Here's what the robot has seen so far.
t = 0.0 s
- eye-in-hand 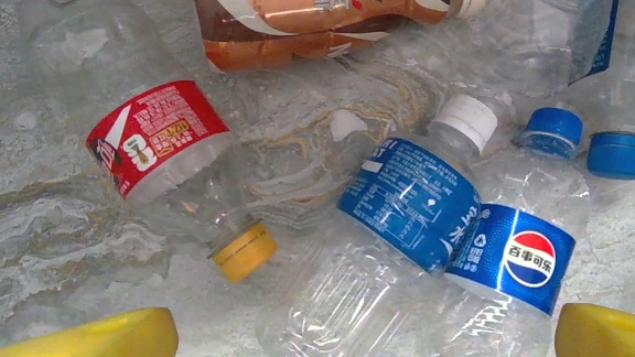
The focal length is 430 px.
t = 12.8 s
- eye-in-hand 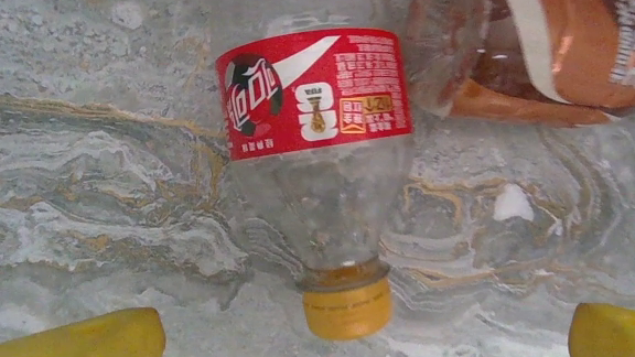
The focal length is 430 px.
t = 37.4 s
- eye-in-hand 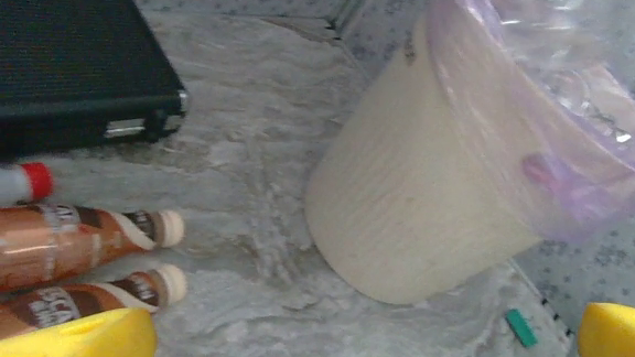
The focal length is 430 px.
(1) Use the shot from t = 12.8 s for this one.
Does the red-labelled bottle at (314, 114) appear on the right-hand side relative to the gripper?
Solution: no
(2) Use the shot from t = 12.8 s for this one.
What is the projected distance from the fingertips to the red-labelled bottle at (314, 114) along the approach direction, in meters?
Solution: ~0.043 m
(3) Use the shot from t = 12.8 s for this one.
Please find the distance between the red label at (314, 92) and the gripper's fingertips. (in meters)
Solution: ~0.062 m
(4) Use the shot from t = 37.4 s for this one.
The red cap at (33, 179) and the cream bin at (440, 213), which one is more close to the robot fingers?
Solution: the cream bin
